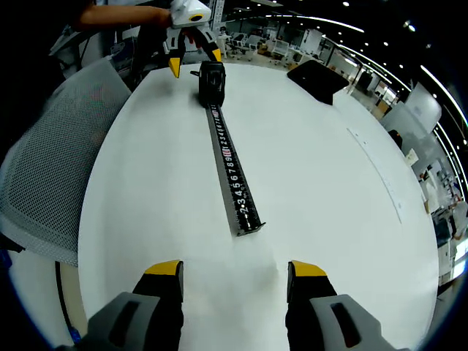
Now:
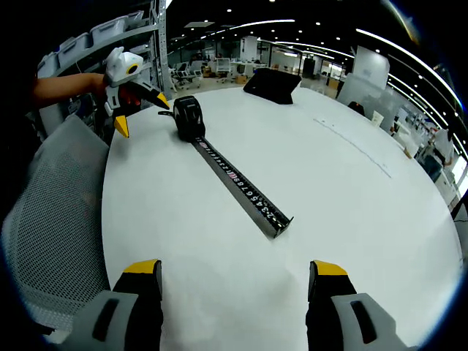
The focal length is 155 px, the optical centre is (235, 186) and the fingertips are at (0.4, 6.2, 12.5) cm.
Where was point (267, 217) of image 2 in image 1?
[239, 211]
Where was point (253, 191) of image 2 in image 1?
[239, 177]
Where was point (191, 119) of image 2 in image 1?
[211, 85]
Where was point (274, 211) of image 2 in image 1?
[250, 207]
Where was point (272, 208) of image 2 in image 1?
[250, 203]
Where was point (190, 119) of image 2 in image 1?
[210, 84]
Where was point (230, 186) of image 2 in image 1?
[219, 163]
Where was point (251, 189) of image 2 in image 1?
[237, 174]
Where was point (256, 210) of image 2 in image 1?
[230, 199]
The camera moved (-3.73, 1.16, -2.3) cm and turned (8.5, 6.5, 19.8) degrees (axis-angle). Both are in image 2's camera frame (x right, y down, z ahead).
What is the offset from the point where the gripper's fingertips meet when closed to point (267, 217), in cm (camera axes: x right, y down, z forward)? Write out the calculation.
Match in image 1: (239, 211)
Lens distortion: small
Without the rotation = (239, 211) rotated by (-8.5, -6.5, -19.8) degrees = (234, 235)
Parallax in x = 234 − 267 = -33 px
Pixels from centre = 234 − 235 = -1 px
Depth = (focal length × move right − pixels from centre × move ahead) / parallax = (155 × (-3.73) − (-1) × (-2.3)) / (-33) = (-578.15 − 2.3) / (-33) = -580.45 / (-33) = 17.6 cm
Right of the camera = (x − centre x) × depth / focal length = (267 − 235) × 17.6 / 155 = 3.6 cm
Down from the camera = (y − centre y) × depth / focal length = (217 − 186) × 17.6 / 155 = 3.5 cm
From the fingertips = (right, down, depth) − fingertips = (3.6, 3.5, 17.6) − (0.4, 6.2, 12.5) = (3.2, -2.7, 5.1) cm
Would the fingertips close on that exact spot? no
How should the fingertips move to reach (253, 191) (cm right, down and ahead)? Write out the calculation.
Match in image 1: (239, 177)
Lens distortion: small
Without the rotation = (239, 177) rotated by (-8.5, -6.5, -19.8) degrees = (222, 202)
Parallax in x = 222 − 253 = -31 px
Pixels from centre = 222 − 235 = -13 px
Depth = (focal length × move right − pixels from centre × move ahead) / parallax = (155 × (-3.73) − (-13) × (-2.3)) / (-31) = (-578.15 − 29.9) / (-31) = -608.05 / (-31) = 19.6 cm
Right of the camera = (x − centre x) × depth / focal length = (253 − 235) × 19.6 / 155 = 2.3 cm
Down from the camera = (y − centre y) × depth / focal length = (191 − 186) × 19.6 / 155 = 0.6 cm
From the fingertips = (right, down, depth) − fingertips = (2.3, 0.6, 19.6) − (0.4, 6.2, 12.5) = (1.9, -5.6, 7.1) cm
Would the fingertips close on that exact spot? no
